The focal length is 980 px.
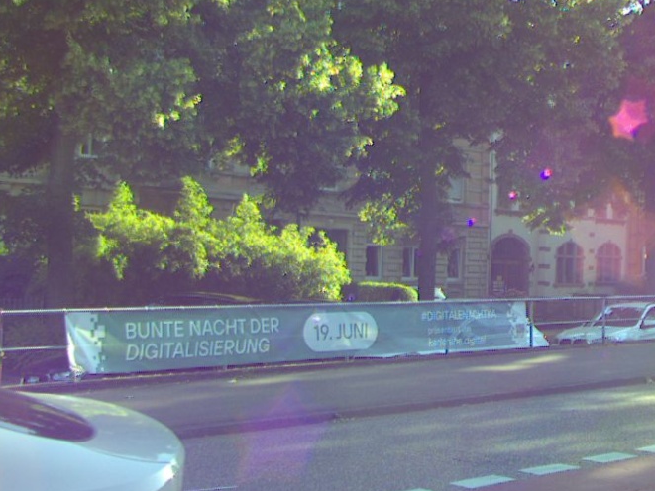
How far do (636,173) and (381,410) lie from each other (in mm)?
29219

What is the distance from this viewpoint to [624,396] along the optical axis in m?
11.6

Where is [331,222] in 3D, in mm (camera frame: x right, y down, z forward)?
(232, -936, 40919)

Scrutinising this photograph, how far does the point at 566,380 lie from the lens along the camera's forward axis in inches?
490

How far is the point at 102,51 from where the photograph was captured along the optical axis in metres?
15.5

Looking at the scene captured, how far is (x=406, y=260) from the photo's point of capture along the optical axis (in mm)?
46068

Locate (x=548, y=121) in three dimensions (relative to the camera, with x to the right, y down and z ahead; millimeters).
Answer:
(5506, -2958, 24170)

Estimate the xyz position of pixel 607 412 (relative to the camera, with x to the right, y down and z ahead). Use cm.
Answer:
(298, 170, 1026)

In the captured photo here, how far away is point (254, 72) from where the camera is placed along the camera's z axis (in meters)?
16.9

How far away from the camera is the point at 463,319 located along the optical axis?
1517 cm

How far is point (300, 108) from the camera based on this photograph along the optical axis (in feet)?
56.4

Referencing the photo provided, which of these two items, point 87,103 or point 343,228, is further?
point 343,228

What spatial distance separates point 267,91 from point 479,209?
103 ft

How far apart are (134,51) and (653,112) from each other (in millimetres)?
19737

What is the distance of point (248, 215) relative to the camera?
30.6m

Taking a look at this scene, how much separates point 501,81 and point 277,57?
326 inches

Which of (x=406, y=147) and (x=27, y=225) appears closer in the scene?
(x=27, y=225)

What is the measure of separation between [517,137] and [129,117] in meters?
11.9

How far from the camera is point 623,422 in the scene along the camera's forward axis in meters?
9.58

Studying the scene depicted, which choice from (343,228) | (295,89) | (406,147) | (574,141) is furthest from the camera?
(343,228)

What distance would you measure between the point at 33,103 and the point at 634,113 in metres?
19.1

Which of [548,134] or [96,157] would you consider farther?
[548,134]

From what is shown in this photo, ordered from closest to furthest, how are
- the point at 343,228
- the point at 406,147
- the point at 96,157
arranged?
the point at 96,157
the point at 406,147
the point at 343,228
